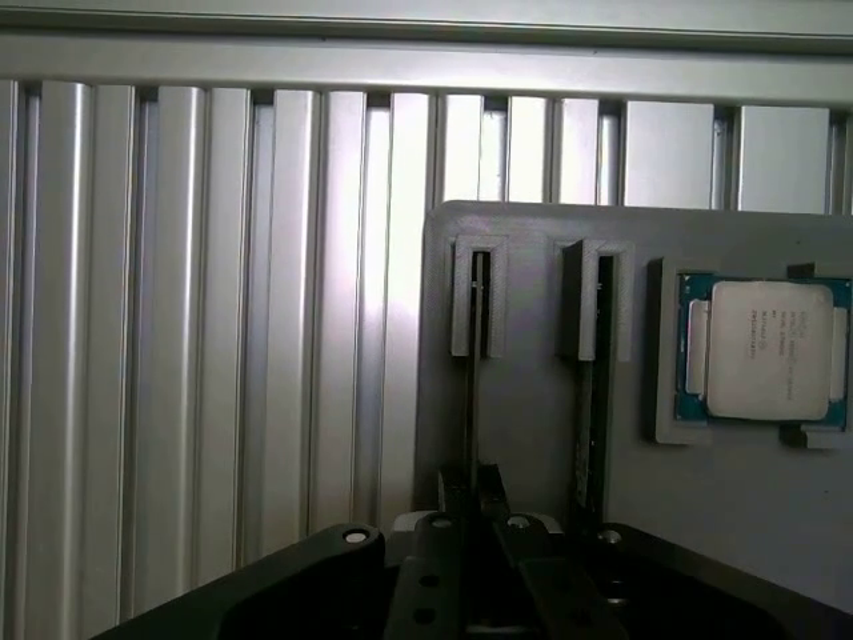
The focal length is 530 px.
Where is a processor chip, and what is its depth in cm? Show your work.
Location: (768, 327)
Edge pixels: (767, 418), (772, 281)
Size in the image = √((772 - 767)² + (418 - 281)²) = 137 px
True size ≈ 4.2 cm
Distance from the camera = focal length × true size / size in the image = 530 × 4.2 / 137 = 16.2 cm
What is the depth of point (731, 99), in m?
0.178
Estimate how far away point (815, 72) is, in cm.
17.8
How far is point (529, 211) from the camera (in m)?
0.172
